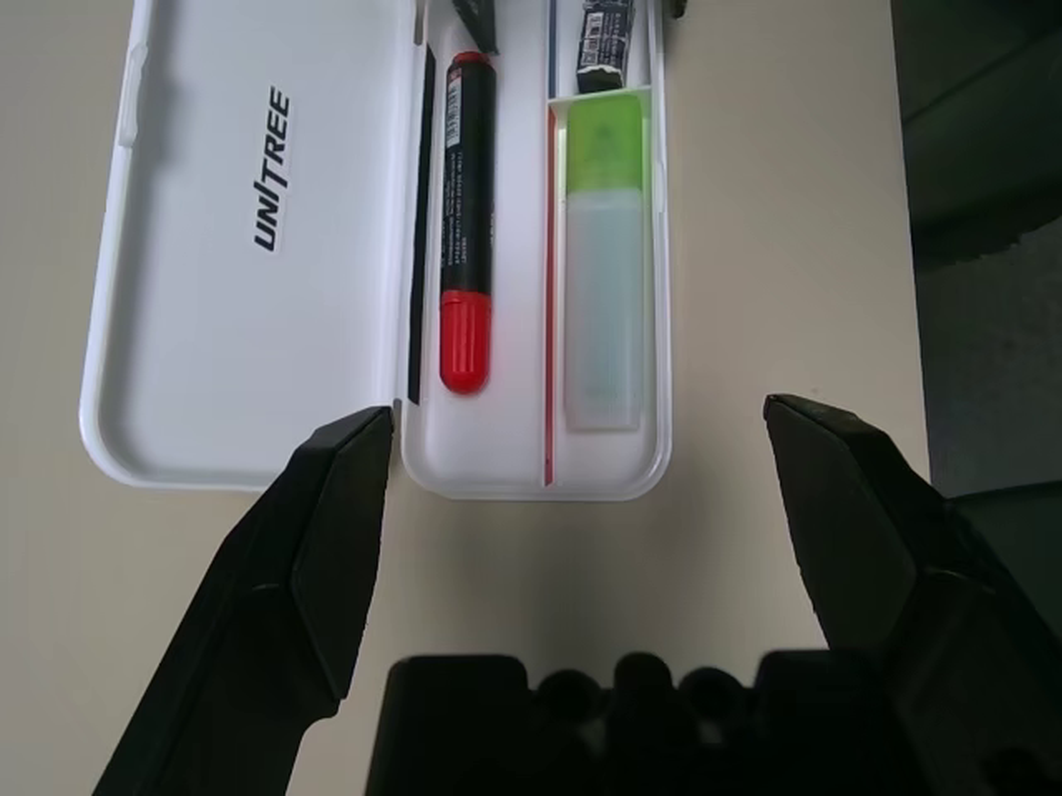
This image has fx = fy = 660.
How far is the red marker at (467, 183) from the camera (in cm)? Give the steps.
Physical size ≈ 12.4 cm
Opposite edges: (463, 393), (471, 52)
Size in pixels = √((471 − 463)² + (393 − 52)²) = 341 px
Depth = focal length × physical size / size in pixels = 660 × 12.4 / 341 = 24.0 cm
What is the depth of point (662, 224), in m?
0.217
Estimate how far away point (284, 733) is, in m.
0.084
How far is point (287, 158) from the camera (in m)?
0.205
